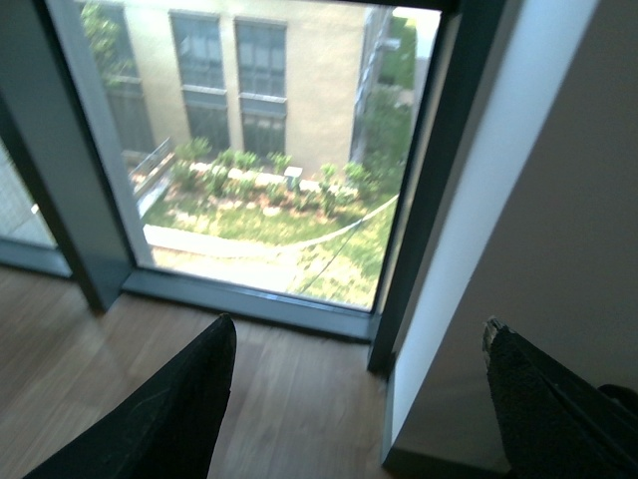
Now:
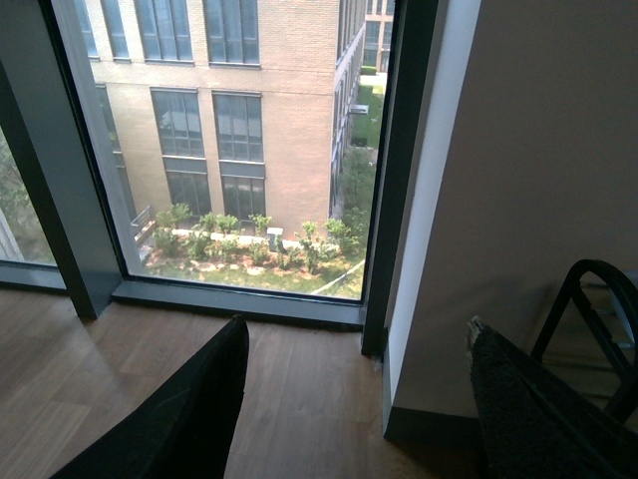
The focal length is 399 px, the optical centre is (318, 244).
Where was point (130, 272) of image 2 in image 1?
[138, 264]
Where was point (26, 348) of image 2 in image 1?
[39, 340]
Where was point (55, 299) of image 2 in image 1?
[67, 286]
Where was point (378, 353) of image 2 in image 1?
[384, 373]
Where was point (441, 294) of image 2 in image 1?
[452, 374]
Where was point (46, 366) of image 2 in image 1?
[58, 362]
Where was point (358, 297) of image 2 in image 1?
[369, 306]
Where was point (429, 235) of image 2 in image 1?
[446, 323]
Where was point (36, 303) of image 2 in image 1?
[48, 290]
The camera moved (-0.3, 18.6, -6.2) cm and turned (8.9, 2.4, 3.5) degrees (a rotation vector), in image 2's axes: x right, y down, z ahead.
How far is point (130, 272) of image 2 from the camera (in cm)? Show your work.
Match in image 1: (138, 264)
Lens distortion: small
Without the rotation = (138, 264) rotated by (-8.9, -2.4, -3.5) degrees = (117, 340)
Parallax in y = 340 - 272 = 68 px
Pixels from centre = 340 - 244 = 96 px
Depth = (focal length * move down - pixels from centre * move ahead) / parallax = (399 * 18.6 - 96 * (-6.2)) / 68 = (7421.4 - (-595.2)) / 68 = 8016.6 / 68 = 117.9 cm
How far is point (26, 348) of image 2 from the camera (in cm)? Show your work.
Match in image 1: (39, 340)
Lens distortion: small
Without the rotation = (39, 340) rotated by (-8.9, -2.4, -3.5) degrees = (5, 432)
Parallax in y = 432 - 348 = 84 px
Pixels from centre = 432 - 244 = 188 px
Depth = (focal length * move down - pixels from centre * move ahead) / parallax = (399 * 18.6 - 188 * (-6.2)) / 84 = (7421.4 - (-1165.6)) / 84 = 8587 / 84 = 102.2 cm
